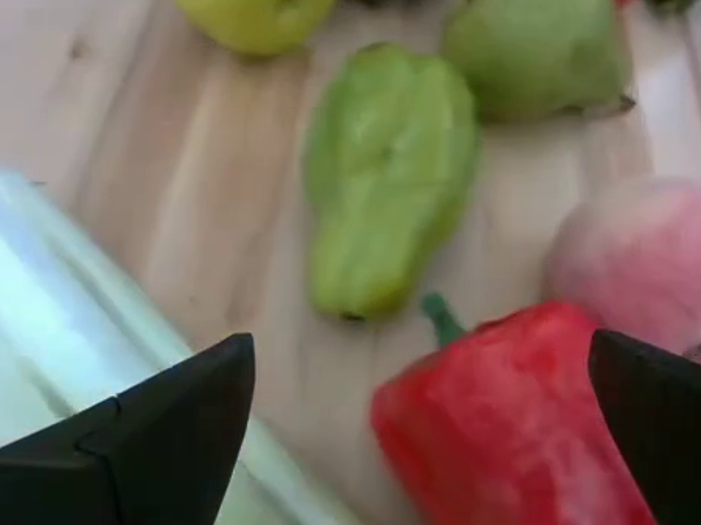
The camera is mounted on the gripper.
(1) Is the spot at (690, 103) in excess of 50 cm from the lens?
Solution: no
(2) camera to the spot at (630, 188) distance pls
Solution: Its depth is about 16.8 cm.
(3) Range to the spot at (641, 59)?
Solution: Maybe 28.2 cm.
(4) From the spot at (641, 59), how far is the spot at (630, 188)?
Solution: About 16.4 cm.
